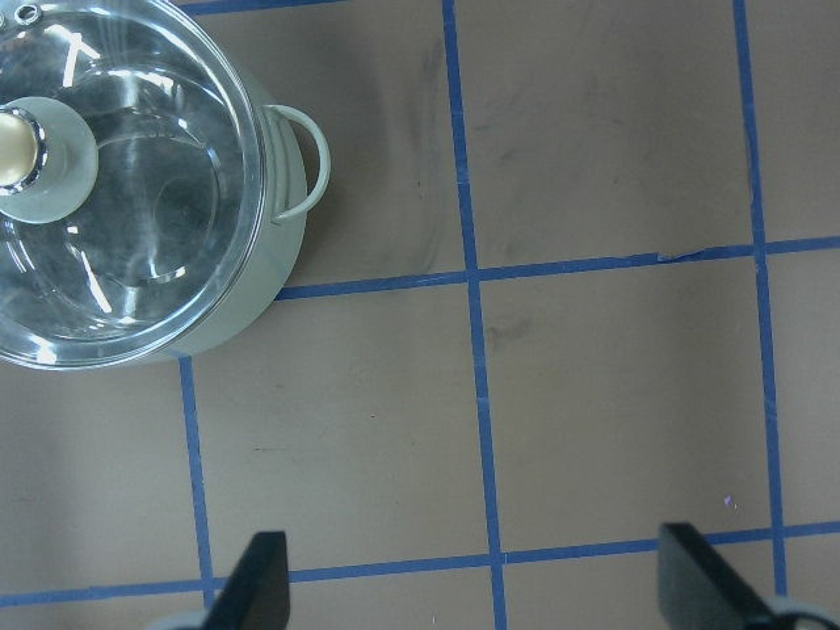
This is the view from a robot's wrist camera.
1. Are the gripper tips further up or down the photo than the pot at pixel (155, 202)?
In the photo, the gripper tips appear further down.
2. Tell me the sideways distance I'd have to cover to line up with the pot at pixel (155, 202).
Close to 20.2 cm left.
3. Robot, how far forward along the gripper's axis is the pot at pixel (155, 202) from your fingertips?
About 28.1 cm, forward only.
